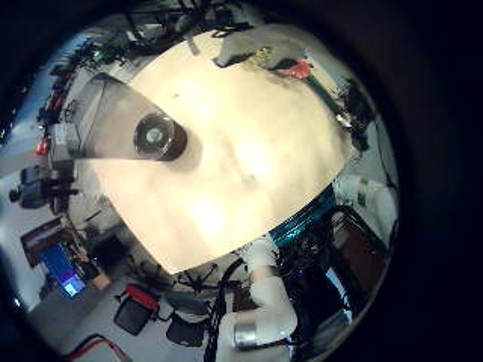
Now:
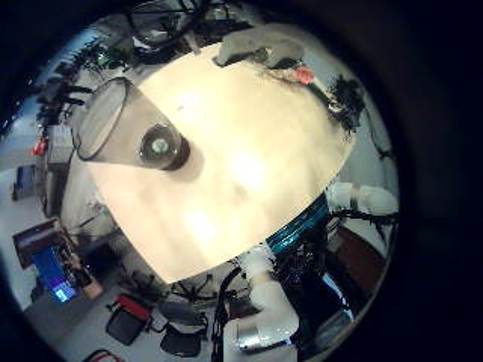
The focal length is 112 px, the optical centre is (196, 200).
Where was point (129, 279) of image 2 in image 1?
[136, 269]
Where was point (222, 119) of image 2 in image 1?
[222, 105]
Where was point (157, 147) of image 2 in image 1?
[151, 136]
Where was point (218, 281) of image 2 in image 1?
[222, 271]
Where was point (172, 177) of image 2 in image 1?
[172, 167]
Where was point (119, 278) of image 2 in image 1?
[128, 268]
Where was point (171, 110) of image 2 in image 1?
[165, 98]
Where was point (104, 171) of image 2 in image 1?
[106, 164]
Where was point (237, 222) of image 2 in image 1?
[239, 213]
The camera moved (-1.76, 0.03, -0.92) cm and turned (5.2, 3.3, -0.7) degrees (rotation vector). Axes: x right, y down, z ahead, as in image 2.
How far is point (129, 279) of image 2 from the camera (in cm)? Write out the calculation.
Same point in image 1: (136, 269)
Lens distortion: too large to triangulate
Depth ≈ 154.4 cm
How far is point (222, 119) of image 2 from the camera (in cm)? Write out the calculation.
Same point in image 1: (222, 105)
Lens distortion: too large to triangulate
Depth ≈ 28.4 cm
